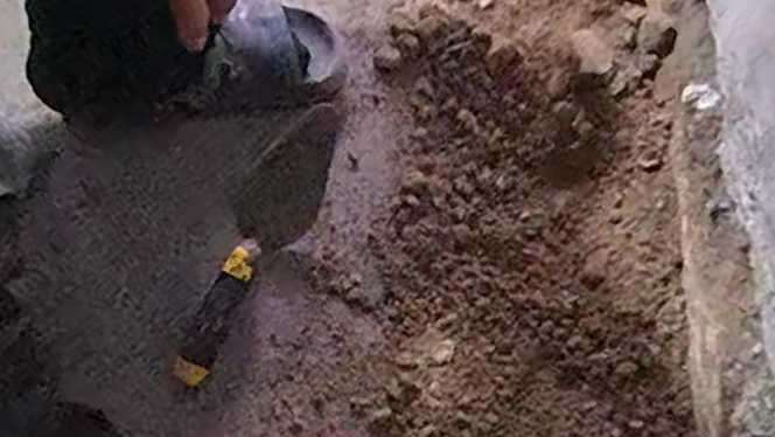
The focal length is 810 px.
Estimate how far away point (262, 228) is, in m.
0.680
